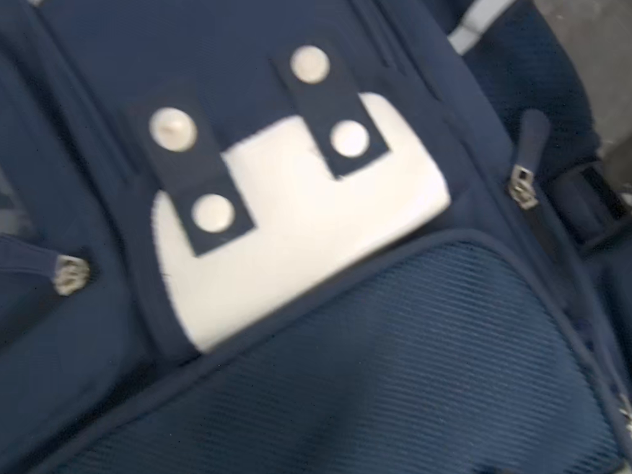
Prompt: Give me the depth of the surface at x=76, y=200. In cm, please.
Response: 17.4 centimetres

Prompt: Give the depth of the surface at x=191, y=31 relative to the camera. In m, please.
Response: 0.178 metres

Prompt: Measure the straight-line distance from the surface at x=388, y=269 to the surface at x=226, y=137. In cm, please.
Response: 8.0 centimetres

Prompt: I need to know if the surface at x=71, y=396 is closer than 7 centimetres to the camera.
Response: no

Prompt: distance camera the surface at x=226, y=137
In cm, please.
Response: 17.0 centimetres

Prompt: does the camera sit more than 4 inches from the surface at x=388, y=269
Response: yes

